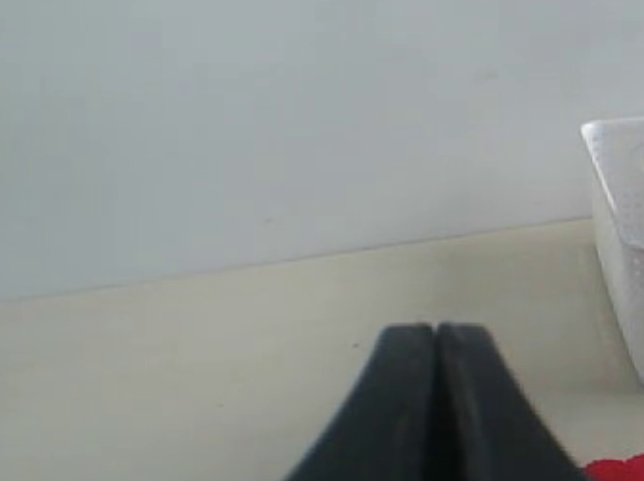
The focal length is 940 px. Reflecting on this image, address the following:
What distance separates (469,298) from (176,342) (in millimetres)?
171

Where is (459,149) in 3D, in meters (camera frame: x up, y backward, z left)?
(0.059, -0.608, -0.090)

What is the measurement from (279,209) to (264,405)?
6.62 inches

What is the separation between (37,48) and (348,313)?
244mm

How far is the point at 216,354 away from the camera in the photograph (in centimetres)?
54.6

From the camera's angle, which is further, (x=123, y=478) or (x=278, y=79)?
(x=278, y=79)

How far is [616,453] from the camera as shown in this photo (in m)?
0.413

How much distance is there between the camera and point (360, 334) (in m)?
0.539

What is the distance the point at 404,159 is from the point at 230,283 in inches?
5.42

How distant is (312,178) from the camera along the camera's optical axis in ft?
2.024

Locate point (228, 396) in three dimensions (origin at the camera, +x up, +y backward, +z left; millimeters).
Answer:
(-79, -507, 47)

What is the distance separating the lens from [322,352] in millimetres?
529

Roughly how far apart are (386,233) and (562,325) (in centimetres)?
16.1

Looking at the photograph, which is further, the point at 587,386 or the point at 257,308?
the point at 257,308

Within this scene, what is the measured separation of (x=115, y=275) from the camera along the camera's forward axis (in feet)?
2.127

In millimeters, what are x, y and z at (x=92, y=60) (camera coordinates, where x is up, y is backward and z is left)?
(110, -582, 138)

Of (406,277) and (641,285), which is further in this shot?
(406,277)

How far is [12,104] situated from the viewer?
0.595 metres

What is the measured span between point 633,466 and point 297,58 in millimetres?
317

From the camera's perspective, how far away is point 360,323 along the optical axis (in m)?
0.550

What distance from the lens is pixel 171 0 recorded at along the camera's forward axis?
1.853 ft
